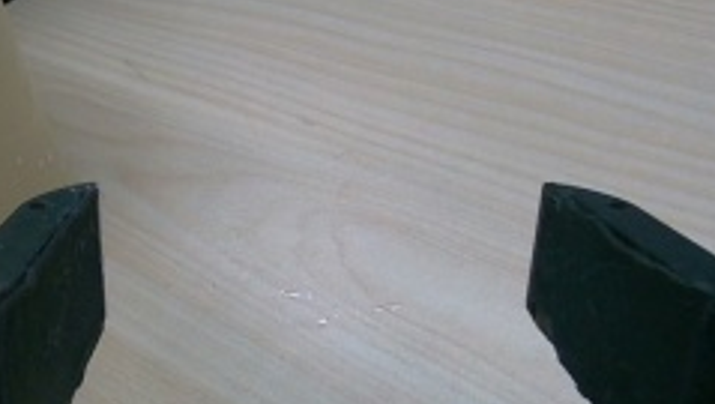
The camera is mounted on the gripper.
Of the point at (1, 76) and the point at (417, 375), the more remote from the camera is the point at (417, 375).
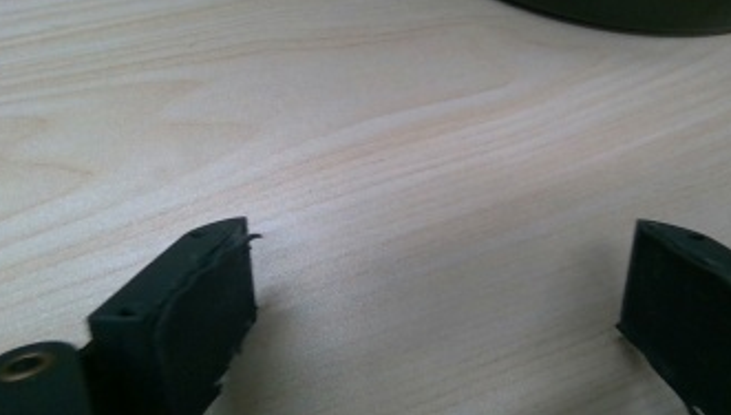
Of the point at (489, 18) and the point at (592, 190), the more remote from the camera is the point at (489, 18).
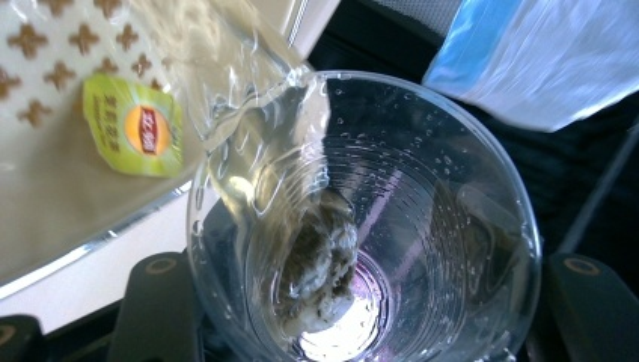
Of the point at (380, 65) and the point at (517, 79), the more remote from the camera is the point at (380, 65).
